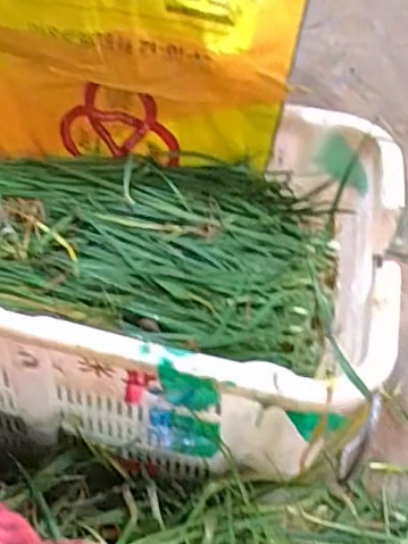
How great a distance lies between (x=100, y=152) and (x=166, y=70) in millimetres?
189

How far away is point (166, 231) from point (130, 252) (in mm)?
70

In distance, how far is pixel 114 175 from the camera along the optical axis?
0.966 m

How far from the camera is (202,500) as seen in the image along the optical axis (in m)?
0.717

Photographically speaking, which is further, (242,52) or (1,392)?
(242,52)

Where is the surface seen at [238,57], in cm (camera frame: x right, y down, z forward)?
(4.2, -27.7, 84.9)

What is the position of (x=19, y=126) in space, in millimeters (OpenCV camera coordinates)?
(-301, -238, 1041)

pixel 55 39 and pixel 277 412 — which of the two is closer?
pixel 277 412

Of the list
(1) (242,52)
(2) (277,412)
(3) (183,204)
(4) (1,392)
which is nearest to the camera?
(2) (277,412)

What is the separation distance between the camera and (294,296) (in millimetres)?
833

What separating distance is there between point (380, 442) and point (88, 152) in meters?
0.622

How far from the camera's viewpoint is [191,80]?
2.885 ft

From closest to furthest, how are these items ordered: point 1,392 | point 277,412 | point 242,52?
point 277,412 → point 1,392 → point 242,52

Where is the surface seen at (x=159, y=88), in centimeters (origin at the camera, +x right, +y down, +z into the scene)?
(-6.2, -25.4, 89.8)

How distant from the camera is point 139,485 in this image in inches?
29.76

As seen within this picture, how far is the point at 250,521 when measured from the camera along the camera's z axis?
0.709 metres

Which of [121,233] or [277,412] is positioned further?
[121,233]

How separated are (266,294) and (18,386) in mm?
332

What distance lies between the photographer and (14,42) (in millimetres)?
892

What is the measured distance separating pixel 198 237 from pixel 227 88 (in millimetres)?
205

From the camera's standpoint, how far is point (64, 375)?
64.7 centimetres

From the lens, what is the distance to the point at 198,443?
2.189 feet

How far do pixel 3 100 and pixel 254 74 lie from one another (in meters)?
0.405
